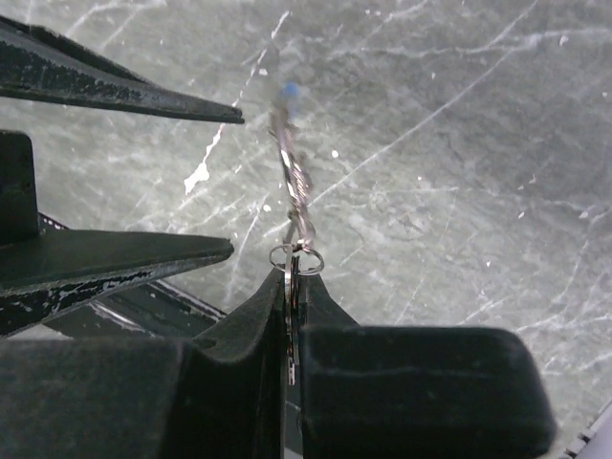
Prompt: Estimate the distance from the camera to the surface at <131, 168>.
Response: 0.402 m

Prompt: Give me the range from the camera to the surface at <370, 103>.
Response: 0.396 m

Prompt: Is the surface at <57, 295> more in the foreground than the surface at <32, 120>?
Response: Yep

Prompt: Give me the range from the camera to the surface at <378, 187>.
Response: 0.416 m

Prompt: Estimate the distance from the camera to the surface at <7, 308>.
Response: 0.097 m

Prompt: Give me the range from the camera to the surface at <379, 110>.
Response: 0.398 m

